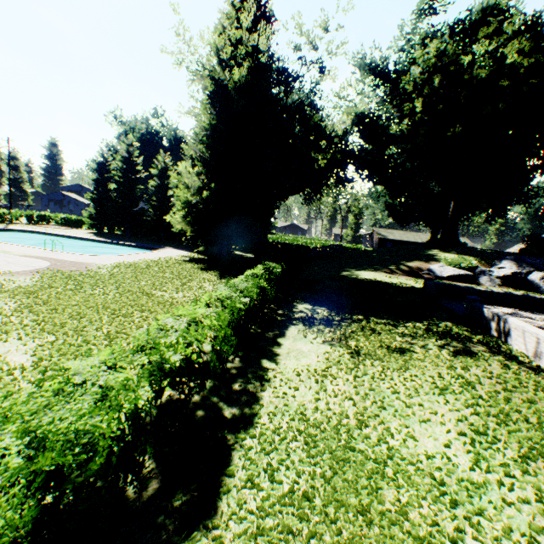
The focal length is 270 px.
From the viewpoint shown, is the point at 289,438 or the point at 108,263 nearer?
the point at 289,438

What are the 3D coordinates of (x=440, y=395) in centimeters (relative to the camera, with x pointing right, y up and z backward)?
(371, -272, -598)

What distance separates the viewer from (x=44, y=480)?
2.26 meters

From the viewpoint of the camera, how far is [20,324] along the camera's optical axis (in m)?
8.39

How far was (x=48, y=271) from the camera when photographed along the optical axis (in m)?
14.7

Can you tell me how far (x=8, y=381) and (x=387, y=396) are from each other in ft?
26.6

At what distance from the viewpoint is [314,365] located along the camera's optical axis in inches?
293

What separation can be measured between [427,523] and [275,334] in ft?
22.1

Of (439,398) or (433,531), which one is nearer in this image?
(433,531)

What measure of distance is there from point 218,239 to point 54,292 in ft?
55.5

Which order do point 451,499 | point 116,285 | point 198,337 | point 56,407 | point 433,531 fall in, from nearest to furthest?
point 56,407 < point 433,531 < point 451,499 < point 198,337 < point 116,285

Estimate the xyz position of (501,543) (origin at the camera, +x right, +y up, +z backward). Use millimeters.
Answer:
(2594, -3075, -3080)

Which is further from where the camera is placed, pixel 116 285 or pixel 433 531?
pixel 116 285

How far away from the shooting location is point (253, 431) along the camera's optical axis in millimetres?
4902

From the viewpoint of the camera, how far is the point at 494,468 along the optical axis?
4.04m

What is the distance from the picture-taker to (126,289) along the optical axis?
43.6ft

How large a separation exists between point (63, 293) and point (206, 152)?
18.3 meters

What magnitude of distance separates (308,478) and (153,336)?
3.38 m

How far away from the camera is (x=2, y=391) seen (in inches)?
212

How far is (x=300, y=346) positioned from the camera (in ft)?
29.0

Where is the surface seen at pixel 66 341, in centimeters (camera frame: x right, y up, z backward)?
(-570, -193, -756)

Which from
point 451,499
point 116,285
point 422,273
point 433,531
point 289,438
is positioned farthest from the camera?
point 422,273

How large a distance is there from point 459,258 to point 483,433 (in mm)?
26972
